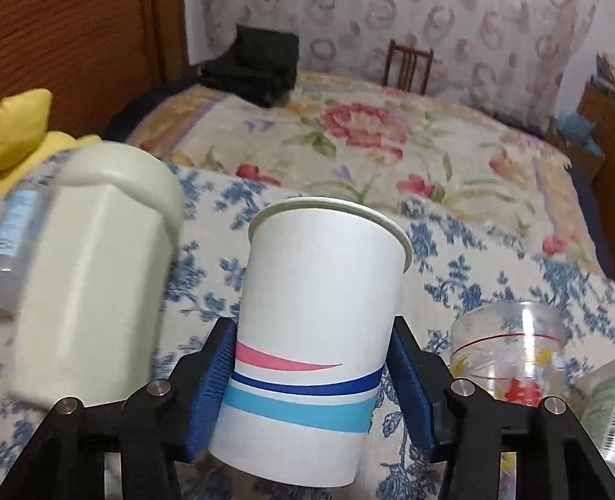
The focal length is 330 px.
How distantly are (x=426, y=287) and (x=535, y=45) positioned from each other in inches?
73.04

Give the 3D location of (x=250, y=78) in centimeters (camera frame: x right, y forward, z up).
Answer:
(-17.8, 90.7, 52.6)

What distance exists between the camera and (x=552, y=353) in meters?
0.11

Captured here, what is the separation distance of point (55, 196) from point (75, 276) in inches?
2.06

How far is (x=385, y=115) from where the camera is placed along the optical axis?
957 millimetres

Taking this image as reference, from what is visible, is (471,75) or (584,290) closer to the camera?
(584,290)

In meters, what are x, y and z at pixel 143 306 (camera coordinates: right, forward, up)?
(-0.075, 0.136, -0.026)

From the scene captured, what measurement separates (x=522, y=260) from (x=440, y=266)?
0.08 meters

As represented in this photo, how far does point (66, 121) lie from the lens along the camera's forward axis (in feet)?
2.25

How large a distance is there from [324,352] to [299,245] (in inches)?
1.27

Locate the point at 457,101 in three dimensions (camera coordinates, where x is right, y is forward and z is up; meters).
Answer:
(0.865, 1.612, 0.846)

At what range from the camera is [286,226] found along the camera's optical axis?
10.3 cm

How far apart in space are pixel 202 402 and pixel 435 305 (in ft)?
0.54

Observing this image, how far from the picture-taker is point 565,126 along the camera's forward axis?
1.20m

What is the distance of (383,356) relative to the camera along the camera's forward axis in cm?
10.0

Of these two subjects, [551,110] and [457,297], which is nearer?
[457,297]

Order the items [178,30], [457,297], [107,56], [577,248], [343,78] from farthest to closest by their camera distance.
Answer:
[178,30] > [343,78] > [107,56] > [577,248] > [457,297]

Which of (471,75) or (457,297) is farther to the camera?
(471,75)

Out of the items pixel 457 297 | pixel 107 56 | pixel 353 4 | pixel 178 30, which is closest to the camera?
pixel 457 297

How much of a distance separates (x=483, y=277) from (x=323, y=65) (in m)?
1.84

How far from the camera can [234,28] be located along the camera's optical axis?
1.64 metres

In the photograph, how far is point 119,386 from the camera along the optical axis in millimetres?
107

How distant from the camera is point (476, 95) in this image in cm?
153.6
